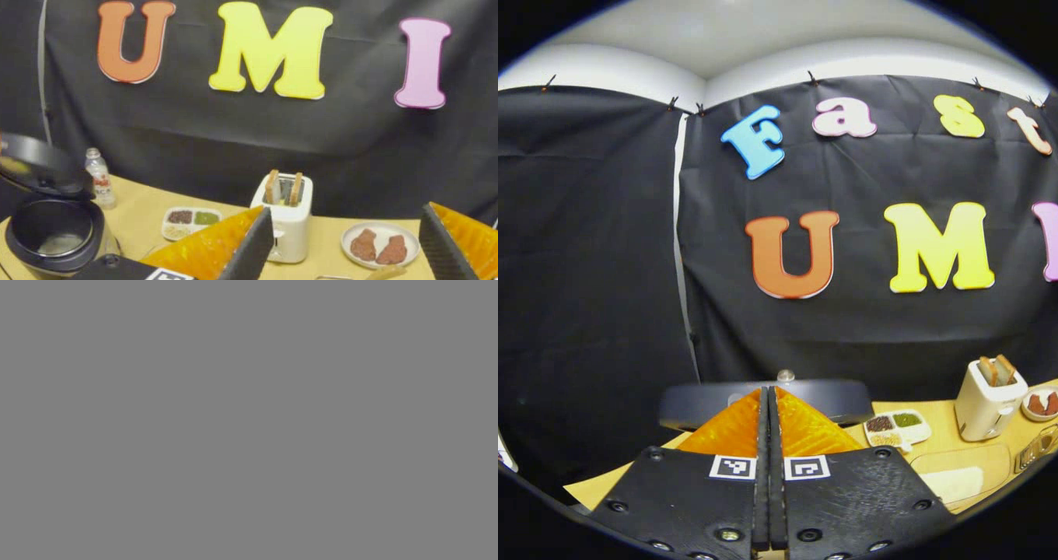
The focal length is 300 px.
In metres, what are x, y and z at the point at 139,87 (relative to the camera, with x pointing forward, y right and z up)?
(0.960, -0.386, 0.183)

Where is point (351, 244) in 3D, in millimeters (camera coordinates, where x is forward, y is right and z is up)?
(671, 231, -304)

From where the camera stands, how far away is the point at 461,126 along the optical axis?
0.76 meters

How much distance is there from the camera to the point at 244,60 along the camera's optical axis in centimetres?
89.1

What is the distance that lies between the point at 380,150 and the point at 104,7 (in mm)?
1100

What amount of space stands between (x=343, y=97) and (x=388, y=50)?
0.21 metres

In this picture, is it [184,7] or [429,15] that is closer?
[429,15]

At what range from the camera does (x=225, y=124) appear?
3.099ft

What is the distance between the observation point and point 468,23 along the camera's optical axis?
2.128 ft

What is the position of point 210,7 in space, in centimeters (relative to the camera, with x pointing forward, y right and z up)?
(85.8, -14.9, 45.8)

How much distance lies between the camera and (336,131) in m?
0.87

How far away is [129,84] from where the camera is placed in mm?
962

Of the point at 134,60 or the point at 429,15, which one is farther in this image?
the point at 134,60

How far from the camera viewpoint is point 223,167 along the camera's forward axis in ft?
3.23

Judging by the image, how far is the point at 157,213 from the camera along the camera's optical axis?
0.82 metres

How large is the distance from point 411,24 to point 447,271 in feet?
2.86

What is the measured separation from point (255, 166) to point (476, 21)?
34.97 inches

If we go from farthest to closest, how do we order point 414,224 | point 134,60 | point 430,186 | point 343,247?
1. point 134,60
2. point 430,186
3. point 414,224
4. point 343,247

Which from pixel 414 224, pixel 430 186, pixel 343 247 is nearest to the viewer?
pixel 343 247

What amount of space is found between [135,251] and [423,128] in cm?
91.2

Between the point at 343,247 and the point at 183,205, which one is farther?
the point at 183,205

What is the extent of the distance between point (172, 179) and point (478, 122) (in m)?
1.06

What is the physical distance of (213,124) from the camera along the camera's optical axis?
953 mm
